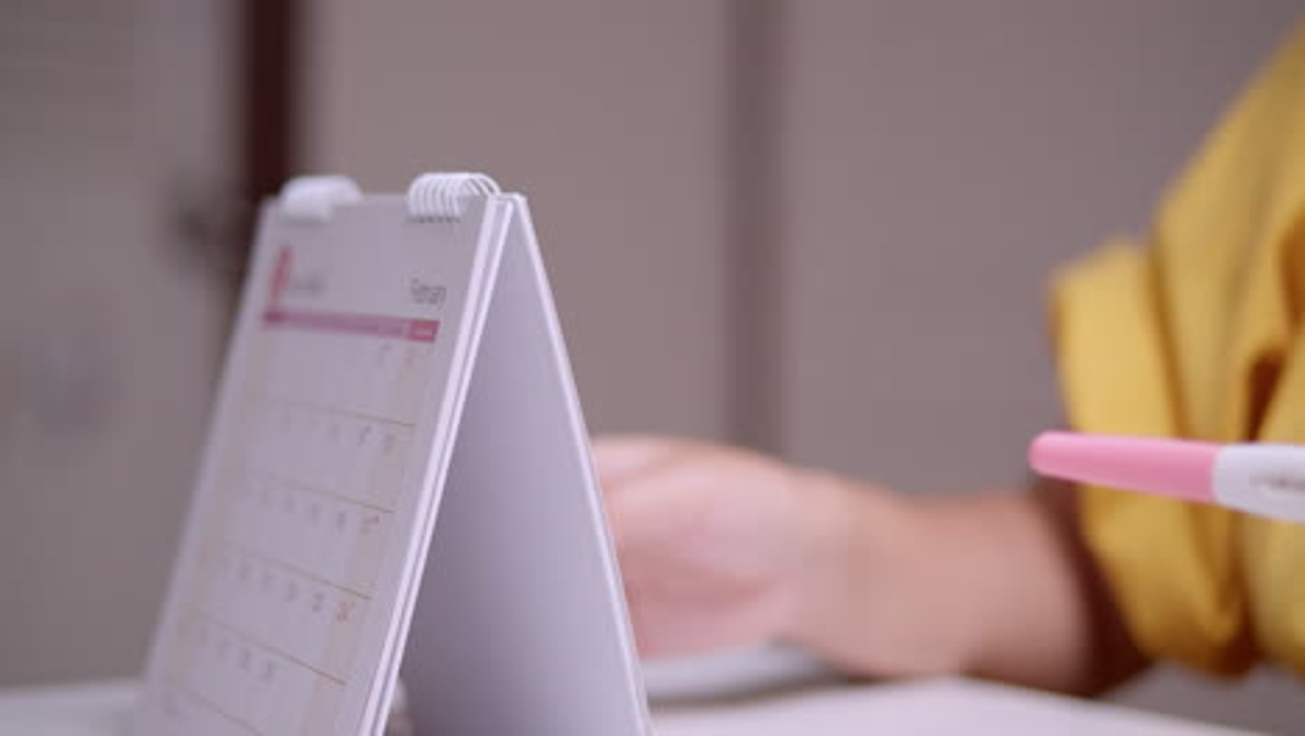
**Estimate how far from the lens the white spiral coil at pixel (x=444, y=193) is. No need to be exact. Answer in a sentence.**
Measured from the camera, the white spiral coil at pixel (x=444, y=193) is 764 millimeters away.

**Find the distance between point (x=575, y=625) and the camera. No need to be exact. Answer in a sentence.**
In camera coordinates, point (x=575, y=625) has a depth of 757 millimeters.

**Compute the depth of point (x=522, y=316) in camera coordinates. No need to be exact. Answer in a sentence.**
The distance from the camera to point (x=522, y=316) is 751 millimeters.

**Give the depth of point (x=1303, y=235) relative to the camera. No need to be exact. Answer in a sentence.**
From where the picture was taken, point (x=1303, y=235) is about 930 millimeters away.

